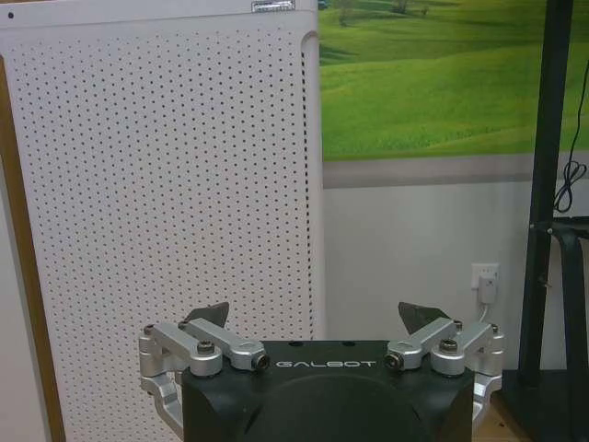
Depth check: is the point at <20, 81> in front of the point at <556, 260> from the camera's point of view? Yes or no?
Yes
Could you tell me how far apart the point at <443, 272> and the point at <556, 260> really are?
34.6 cm
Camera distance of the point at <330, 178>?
114.1 cm
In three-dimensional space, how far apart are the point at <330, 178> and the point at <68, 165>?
71.6 cm
